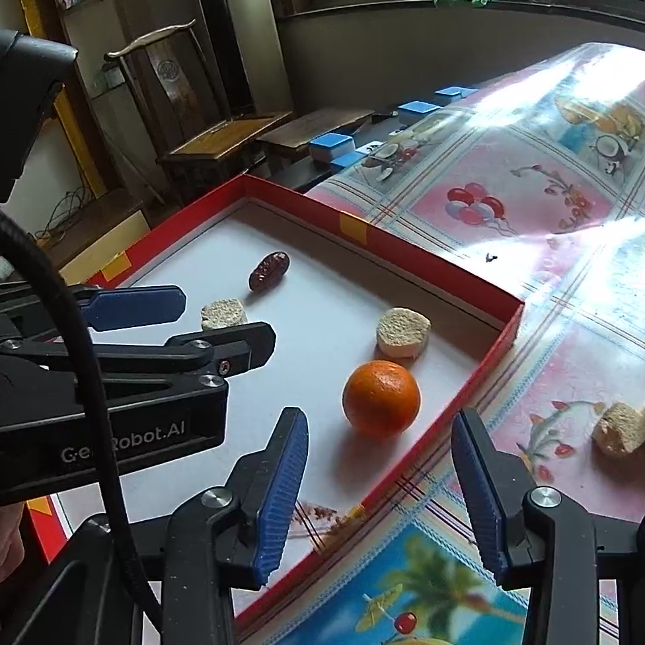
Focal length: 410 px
**Question:** Estimate the orange at <382, 398>'s real width, not how big it looks in the image. (Unit: cm) Round it. Spell it out.
**Answer:** Three centimetres.

**Question:** What is the distance between the camera and the orange at <382, 398>? (Unit: cm) Round it. Spell it out.
**Answer:** Seventeen centimetres.

